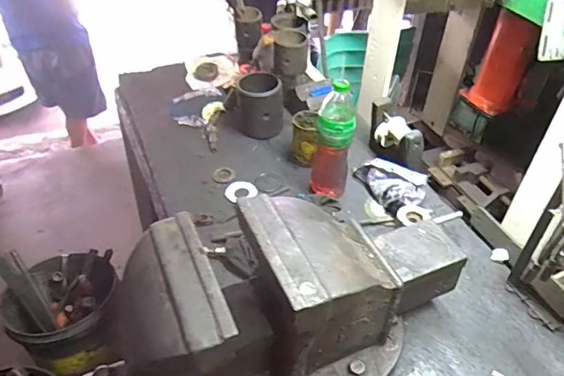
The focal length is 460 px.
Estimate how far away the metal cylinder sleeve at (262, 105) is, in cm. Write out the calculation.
Edges: (259, 71), (259, 139)
Real span: about 17.3 cm
Span in the image = 139 - 71 = 68 px
Distance = focal length * real span / span in the image = 460 * 17.3 / 68 = 117.0 cm
